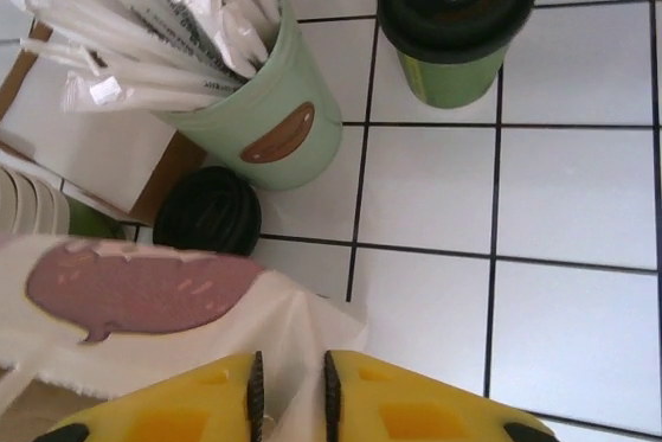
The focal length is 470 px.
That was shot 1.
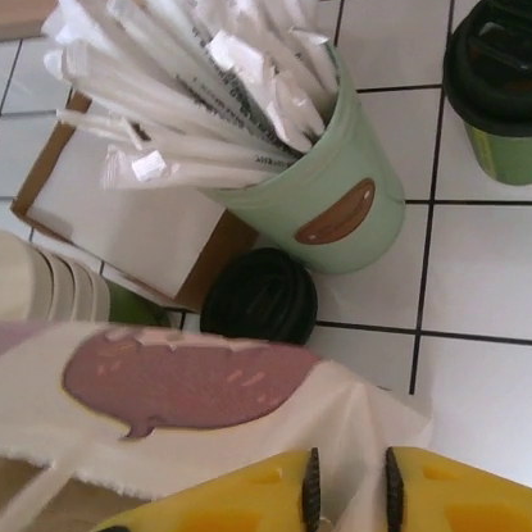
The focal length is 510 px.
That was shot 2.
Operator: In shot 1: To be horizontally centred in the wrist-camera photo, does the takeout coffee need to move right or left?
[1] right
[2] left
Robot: [2] left
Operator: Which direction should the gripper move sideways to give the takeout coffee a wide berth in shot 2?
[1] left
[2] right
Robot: [1] left
